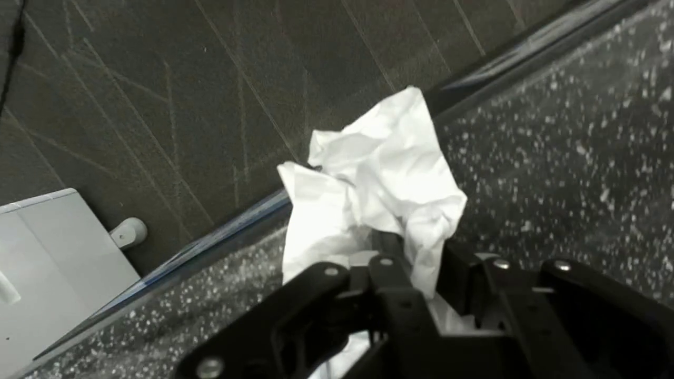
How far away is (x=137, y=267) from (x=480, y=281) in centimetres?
117.6

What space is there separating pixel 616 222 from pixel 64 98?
4.123 feet

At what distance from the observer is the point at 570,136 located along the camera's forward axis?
0.489 feet

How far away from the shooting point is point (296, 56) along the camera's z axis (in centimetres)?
96.9

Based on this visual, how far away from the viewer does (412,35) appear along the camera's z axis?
0.932 metres

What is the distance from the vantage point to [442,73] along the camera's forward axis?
947 mm

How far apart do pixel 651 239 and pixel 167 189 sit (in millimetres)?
1116

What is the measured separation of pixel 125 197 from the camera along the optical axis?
1106 mm

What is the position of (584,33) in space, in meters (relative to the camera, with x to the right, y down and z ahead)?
(0.094, -0.060, 0.147)

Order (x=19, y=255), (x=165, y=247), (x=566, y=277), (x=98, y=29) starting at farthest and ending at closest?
(x=165, y=247)
(x=98, y=29)
(x=19, y=255)
(x=566, y=277)

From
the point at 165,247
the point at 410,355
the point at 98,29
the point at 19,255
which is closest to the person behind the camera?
the point at 410,355

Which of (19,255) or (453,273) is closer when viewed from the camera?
(453,273)

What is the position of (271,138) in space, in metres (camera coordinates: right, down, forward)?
(-0.176, -0.143, 1.030)

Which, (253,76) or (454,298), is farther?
(253,76)

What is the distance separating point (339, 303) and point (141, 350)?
12.3 cm

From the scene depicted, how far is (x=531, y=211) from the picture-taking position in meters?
0.157

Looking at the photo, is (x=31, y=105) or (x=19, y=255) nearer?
(x=19, y=255)

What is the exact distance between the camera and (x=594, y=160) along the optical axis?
150 millimetres

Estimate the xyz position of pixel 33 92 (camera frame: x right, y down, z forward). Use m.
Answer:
(-0.822, -0.268, 1.045)

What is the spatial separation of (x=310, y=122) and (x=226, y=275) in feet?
2.841

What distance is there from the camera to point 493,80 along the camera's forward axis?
16.0cm

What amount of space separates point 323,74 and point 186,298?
34.27 inches

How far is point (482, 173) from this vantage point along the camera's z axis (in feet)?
0.507
